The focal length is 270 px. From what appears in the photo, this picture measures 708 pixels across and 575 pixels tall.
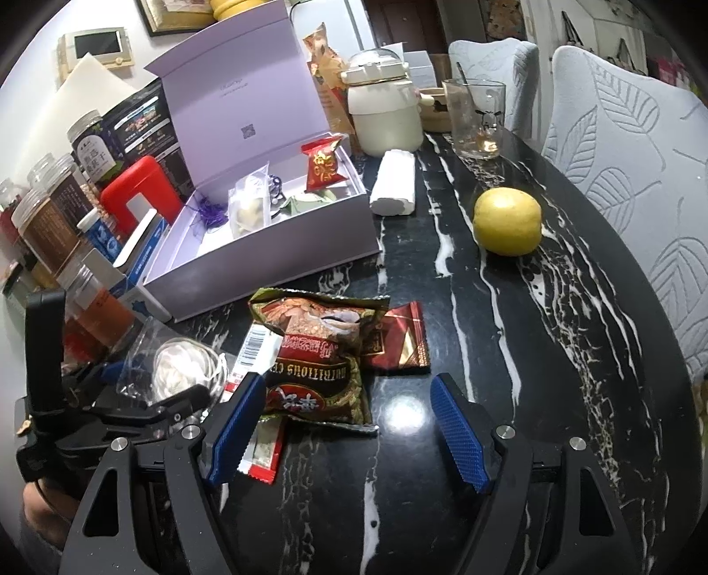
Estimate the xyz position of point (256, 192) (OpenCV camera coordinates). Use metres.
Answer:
(-0.103, -0.123, 0.278)

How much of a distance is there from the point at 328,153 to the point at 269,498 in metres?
0.319

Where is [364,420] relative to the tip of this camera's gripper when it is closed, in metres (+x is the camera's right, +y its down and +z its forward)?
(0.008, 0.028, 0.009)

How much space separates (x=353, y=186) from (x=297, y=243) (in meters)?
0.096

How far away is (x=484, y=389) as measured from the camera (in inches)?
5.49

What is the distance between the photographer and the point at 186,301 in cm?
23.1

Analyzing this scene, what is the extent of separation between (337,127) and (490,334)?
0.345 m

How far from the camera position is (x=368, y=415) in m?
0.143

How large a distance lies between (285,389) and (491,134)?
1.206 feet

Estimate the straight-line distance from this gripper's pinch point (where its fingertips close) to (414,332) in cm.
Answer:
5.5

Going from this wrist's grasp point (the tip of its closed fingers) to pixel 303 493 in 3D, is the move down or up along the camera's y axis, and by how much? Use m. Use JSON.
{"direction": "down", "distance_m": 0.073}

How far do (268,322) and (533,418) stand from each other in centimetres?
16.1

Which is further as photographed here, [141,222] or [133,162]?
[133,162]

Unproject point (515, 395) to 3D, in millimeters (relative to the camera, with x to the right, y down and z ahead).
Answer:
(97, 55, 130)

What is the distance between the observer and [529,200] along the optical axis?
0.157 m

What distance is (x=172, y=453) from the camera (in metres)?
0.059

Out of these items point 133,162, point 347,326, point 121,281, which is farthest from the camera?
point 133,162

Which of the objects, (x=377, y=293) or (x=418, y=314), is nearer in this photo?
(x=418, y=314)

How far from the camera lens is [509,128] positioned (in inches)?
15.33

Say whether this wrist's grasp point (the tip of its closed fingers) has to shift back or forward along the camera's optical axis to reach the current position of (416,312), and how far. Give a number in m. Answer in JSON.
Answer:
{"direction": "forward", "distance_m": 0.040}

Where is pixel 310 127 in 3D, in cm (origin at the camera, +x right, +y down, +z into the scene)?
(-5.3, -24.6, 32.6)

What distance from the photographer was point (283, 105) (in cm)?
30.5

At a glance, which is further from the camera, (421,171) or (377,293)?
(421,171)

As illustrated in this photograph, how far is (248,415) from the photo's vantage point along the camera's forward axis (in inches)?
3.66

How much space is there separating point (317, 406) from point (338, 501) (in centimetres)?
5.9

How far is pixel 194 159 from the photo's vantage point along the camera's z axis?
12.77 inches

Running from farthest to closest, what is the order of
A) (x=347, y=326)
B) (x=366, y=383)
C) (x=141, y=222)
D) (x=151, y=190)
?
(x=151, y=190) > (x=141, y=222) > (x=366, y=383) > (x=347, y=326)
